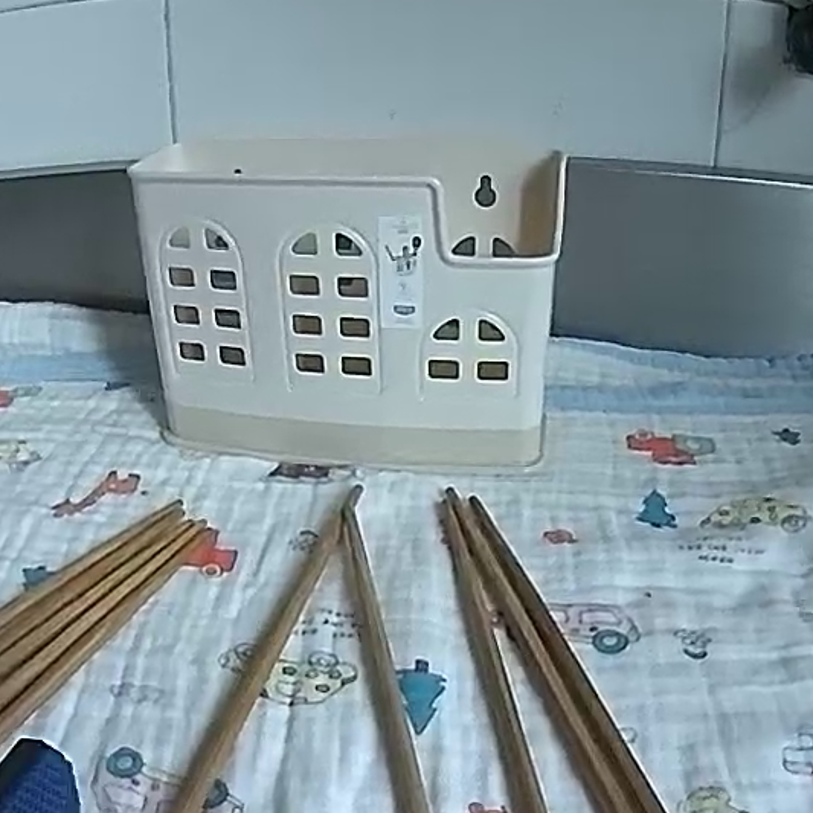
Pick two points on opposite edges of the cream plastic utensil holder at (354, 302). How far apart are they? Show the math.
Real size: about 15.8 cm
Opposite edges: (347, 141), (347, 462)
Size in the image = 462 - 141 = 321 px
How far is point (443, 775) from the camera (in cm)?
29.3
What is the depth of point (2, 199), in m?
0.530
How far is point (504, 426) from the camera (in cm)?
43.8
